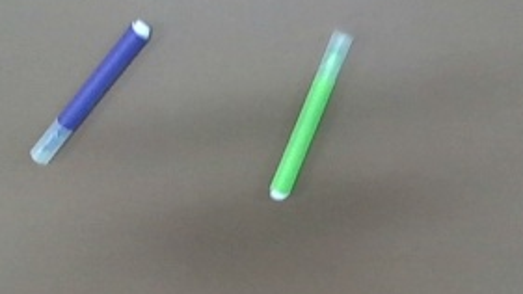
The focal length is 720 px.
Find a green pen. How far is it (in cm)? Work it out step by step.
Location: (309, 120)
Opposite edges: (277, 199), (344, 32)
Apparent size = √((344 - 277)² + (199 - 32)²) = 180 px
Actual size ≈ 13.4 cm
Depth = focal length × actual size / apparent size = 720 × 13.4 / 180 = 53.6 cm
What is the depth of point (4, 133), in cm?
54.6
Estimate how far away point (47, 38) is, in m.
0.527
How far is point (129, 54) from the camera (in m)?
0.526
